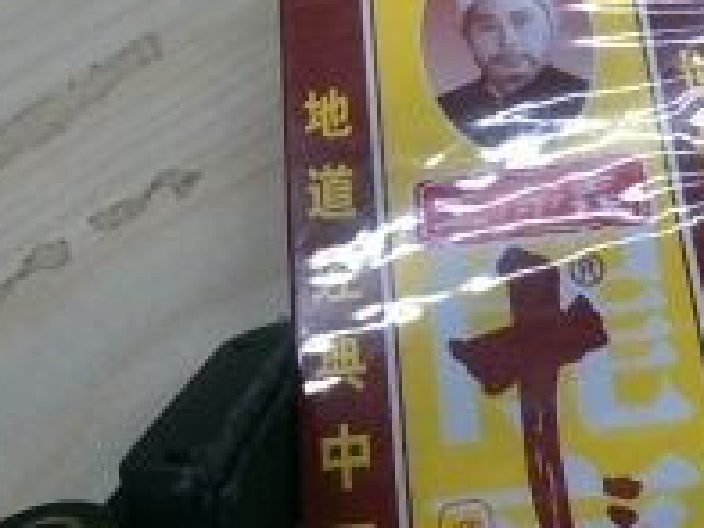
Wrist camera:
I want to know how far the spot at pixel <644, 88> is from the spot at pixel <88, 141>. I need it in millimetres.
I get 97 mm.
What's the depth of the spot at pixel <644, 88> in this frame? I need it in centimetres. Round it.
Looks like 9 cm.
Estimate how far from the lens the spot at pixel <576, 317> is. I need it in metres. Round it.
Looks like 0.08 m.
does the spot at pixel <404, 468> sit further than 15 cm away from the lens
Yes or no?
No
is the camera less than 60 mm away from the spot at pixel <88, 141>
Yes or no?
No
